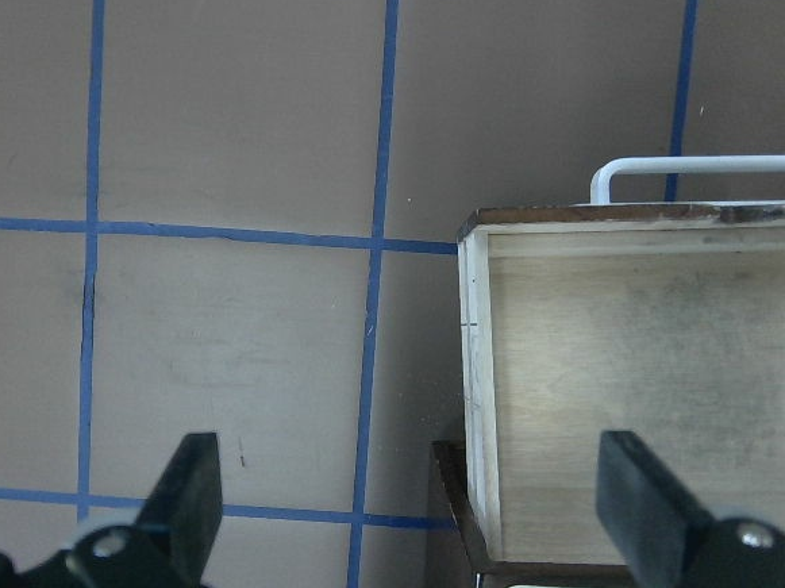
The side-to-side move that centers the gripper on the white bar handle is 8.8 in to the right.
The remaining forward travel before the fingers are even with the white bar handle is 10.1 in.
